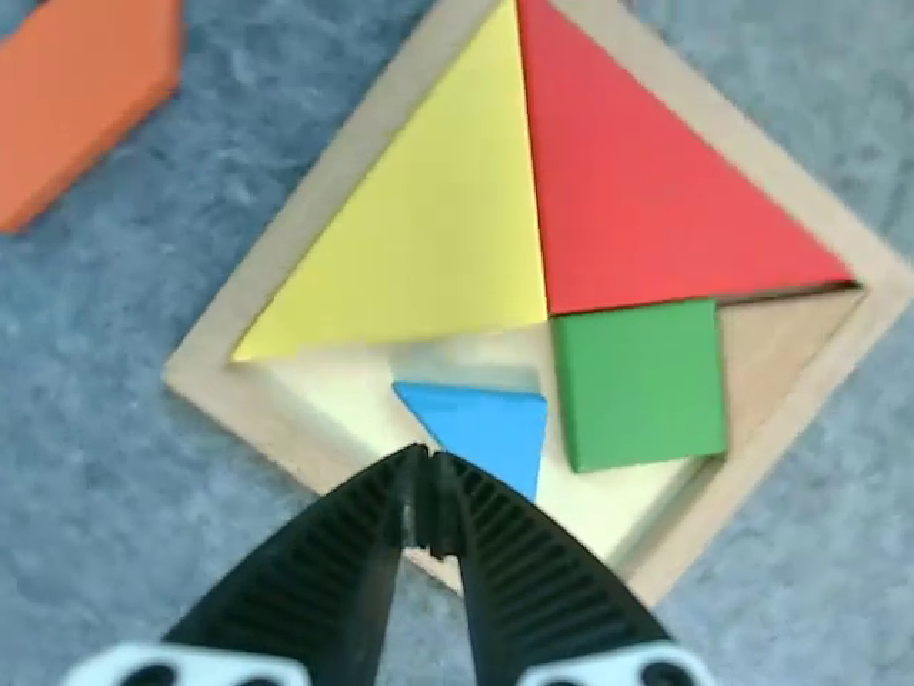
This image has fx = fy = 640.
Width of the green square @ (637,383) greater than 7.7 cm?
no

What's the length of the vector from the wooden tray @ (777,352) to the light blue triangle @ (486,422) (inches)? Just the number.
2.6

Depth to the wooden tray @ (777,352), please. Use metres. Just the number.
0.143

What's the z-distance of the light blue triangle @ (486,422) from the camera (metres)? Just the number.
0.144

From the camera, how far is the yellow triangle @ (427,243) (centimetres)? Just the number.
13.5

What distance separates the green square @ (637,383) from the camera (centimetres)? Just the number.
14.0

